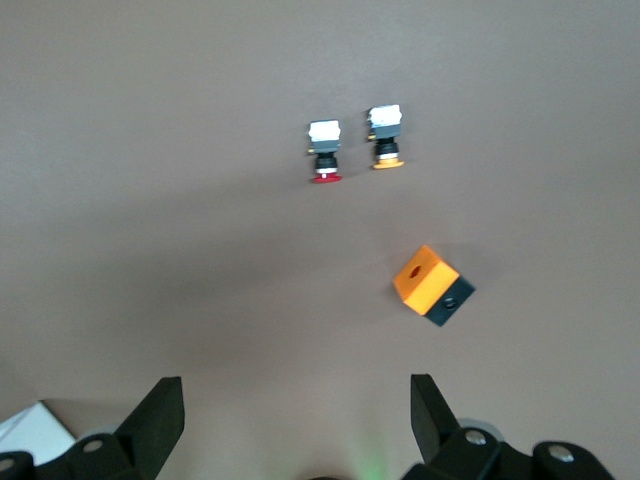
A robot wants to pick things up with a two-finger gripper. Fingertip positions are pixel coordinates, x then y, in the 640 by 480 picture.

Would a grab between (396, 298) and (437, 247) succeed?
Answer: Yes

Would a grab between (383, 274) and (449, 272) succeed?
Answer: No

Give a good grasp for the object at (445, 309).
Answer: [[401, 301], [458, 266]]

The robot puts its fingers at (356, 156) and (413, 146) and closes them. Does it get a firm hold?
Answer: Yes

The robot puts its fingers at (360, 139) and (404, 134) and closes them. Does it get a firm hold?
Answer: Yes

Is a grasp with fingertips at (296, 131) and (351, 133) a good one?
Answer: Yes

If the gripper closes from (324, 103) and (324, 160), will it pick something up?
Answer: No

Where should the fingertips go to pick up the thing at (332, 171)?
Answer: [[300, 152], [344, 149]]

